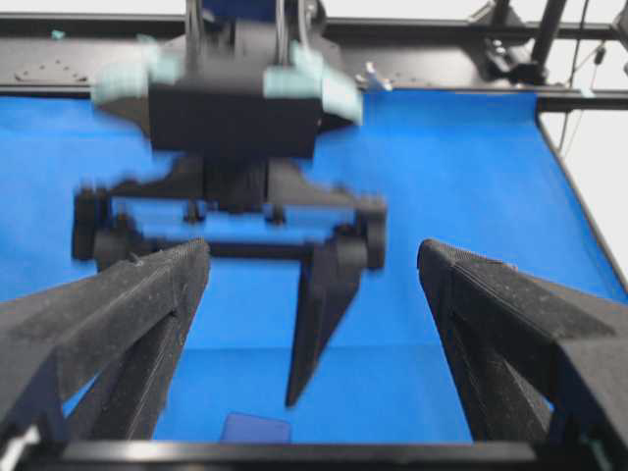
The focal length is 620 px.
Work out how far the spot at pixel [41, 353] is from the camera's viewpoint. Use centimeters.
Depth: 9.0 cm.
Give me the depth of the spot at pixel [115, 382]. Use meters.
Depth: 0.132 m.
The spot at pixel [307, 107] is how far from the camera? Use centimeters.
Somewhere near 21.5 cm.
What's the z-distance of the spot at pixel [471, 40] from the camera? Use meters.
I'd estimate 0.802 m.
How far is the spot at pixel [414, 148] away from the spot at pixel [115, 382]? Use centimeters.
I get 53.5 cm.
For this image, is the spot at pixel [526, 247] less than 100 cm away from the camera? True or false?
True
